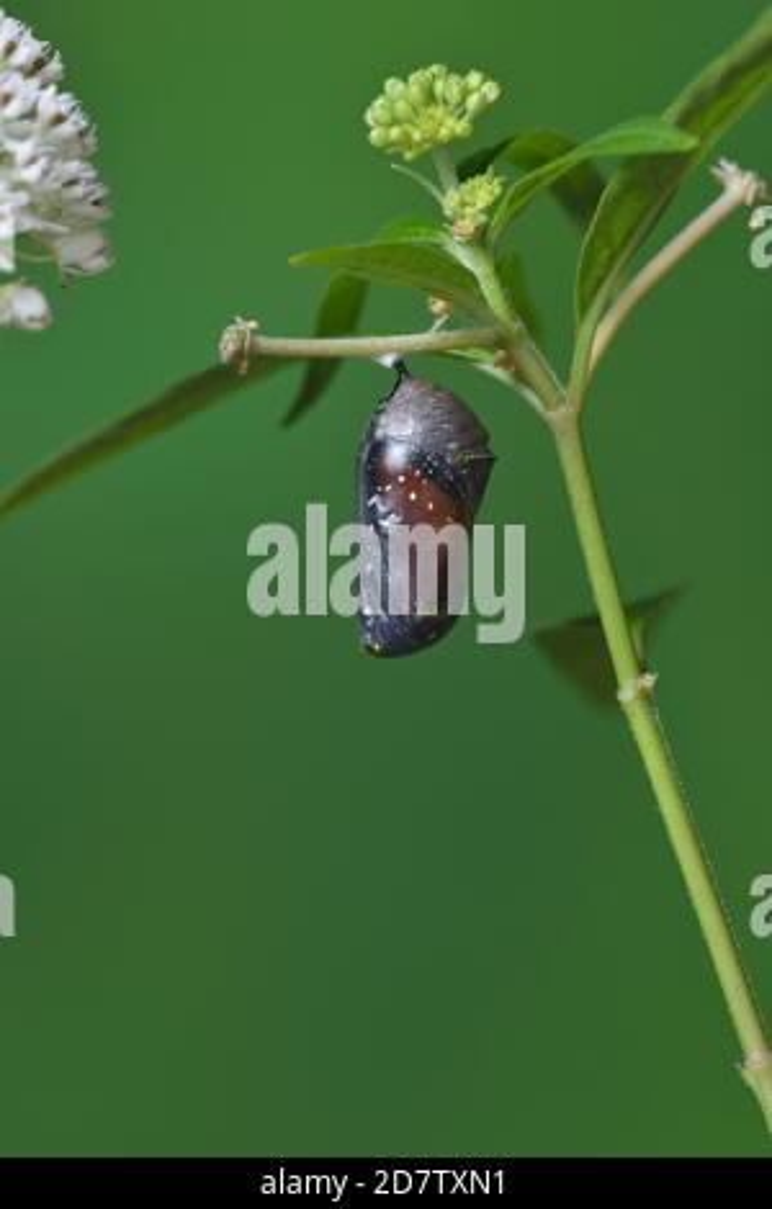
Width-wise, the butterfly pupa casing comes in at 1.2 cm.
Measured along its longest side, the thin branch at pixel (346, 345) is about 2.6 cm.
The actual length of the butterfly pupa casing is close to 2.7 cm.
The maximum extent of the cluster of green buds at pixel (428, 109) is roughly 1.3 cm.
